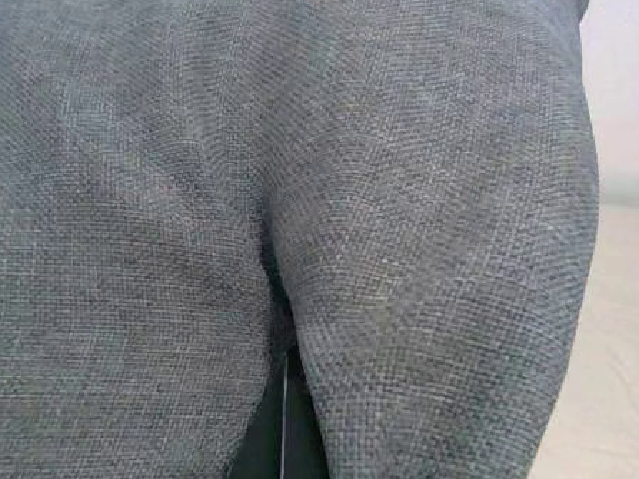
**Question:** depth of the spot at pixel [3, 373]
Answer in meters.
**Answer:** about 0.088 m

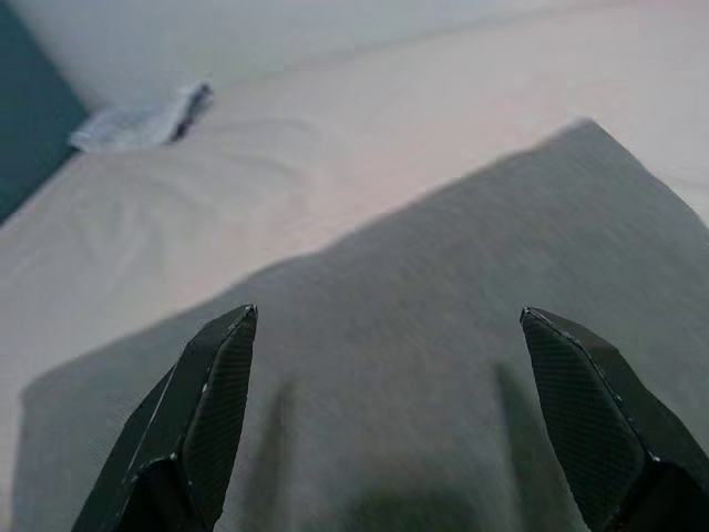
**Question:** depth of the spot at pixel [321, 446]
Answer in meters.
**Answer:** about 0.142 m

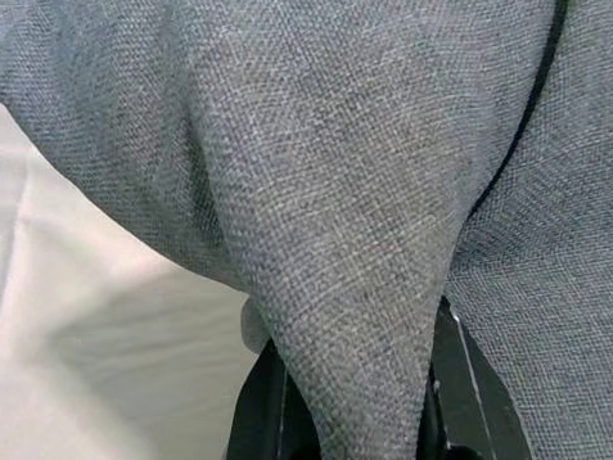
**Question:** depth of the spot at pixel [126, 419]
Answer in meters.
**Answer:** about 0.288 m

